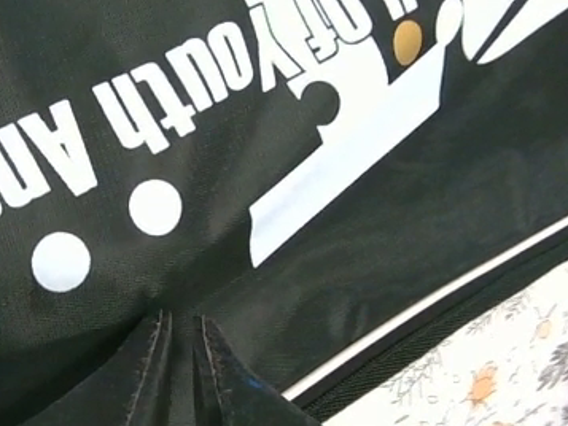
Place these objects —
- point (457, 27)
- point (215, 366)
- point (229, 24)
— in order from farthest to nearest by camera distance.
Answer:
point (457, 27) > point (229, 24) > point (215, 366)

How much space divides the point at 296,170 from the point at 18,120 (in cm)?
7.9

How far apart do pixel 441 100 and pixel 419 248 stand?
5.5 centimetres

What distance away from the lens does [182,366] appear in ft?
0.53

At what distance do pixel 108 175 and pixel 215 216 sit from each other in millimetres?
32

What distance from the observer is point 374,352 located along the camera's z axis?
0.753ft

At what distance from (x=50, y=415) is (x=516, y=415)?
0.28 m

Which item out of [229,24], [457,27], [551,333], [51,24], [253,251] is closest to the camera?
[51,24]

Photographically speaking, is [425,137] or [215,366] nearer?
[215,366]

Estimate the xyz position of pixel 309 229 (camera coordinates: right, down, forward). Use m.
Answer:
(0.007, 0.005, 0.192)

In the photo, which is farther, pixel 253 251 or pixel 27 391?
pixel 253 251

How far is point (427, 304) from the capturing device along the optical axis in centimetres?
24.5

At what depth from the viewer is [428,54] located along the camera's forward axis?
19.6cm

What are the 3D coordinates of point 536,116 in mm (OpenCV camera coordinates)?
(94, -36, 255)

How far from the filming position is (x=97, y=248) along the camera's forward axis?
0.455 ft

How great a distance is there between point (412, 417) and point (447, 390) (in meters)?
0.02

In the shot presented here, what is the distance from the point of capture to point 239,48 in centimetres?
15.6

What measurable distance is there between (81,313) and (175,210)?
34 millimetres

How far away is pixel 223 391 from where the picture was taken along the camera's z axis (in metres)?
0.10

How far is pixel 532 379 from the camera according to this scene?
12.47 inches

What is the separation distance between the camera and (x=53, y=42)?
0.430 feet

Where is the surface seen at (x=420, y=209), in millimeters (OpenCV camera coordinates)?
(48, -1, 233)

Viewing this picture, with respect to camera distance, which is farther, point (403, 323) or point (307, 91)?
point (403, 323)
